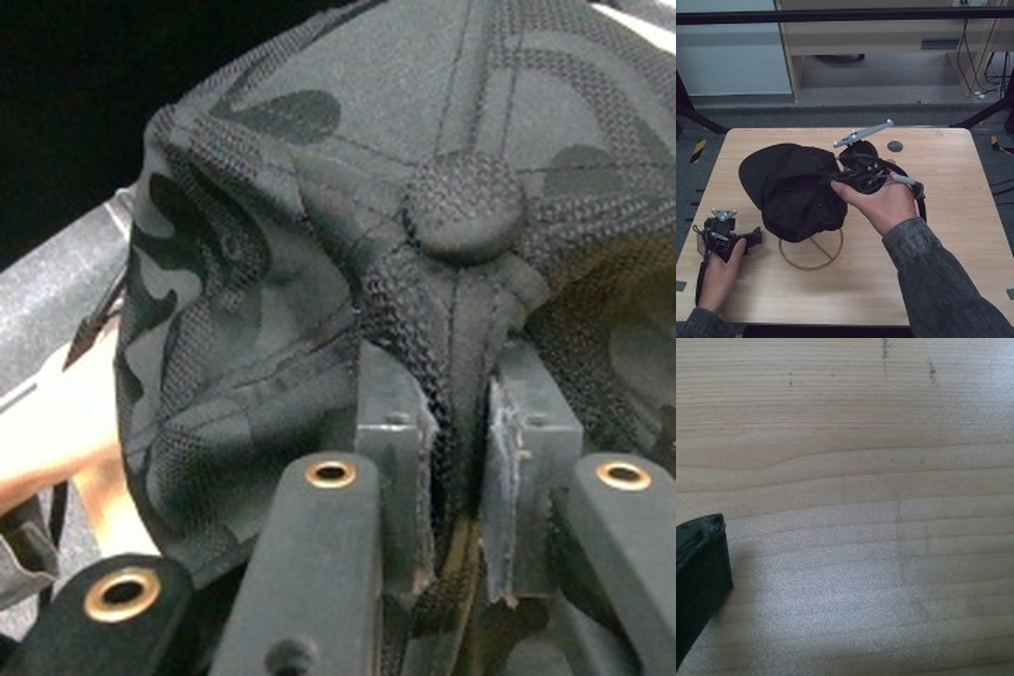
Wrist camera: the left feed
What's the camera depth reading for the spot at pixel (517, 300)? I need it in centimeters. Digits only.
9.7

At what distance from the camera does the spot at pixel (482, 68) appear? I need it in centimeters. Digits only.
12.3

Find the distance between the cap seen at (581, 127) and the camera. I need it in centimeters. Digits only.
11.4

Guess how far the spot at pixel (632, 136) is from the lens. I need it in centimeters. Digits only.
11.4

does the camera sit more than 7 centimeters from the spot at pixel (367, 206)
yep

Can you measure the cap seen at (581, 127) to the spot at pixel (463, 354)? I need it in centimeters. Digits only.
5.5

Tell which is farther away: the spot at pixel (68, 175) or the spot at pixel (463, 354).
spot at pixel (68, 175)

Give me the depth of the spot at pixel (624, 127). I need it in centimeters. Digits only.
11.5

